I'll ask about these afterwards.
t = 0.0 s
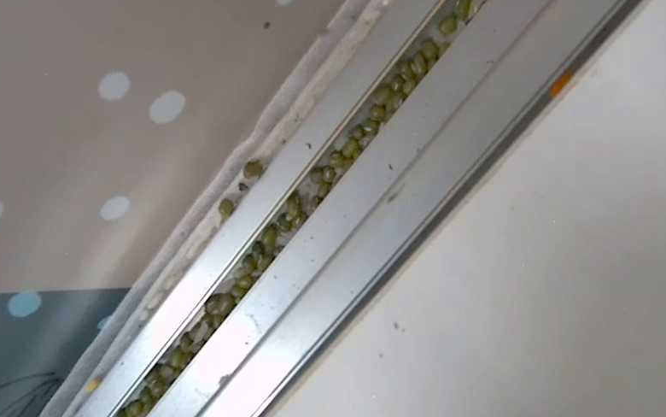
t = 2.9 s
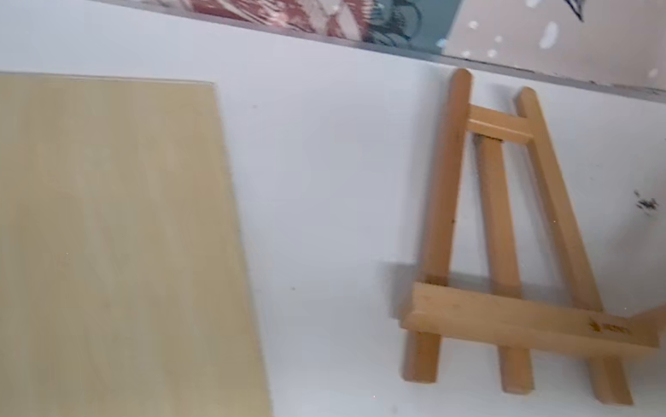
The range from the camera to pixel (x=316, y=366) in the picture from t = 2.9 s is 0.37 meters.
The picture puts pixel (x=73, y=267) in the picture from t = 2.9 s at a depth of 0.34 meters.
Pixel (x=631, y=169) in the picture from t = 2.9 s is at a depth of 0.57 meters.
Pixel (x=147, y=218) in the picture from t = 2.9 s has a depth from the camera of 0.37 meters.
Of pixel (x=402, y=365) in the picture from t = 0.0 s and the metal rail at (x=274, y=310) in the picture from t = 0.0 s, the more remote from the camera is the metal rail at (x=274, y=310) in the picture from t = 0.0 s.
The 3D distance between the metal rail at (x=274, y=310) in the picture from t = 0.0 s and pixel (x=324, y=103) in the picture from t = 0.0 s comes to 0.05 meters.
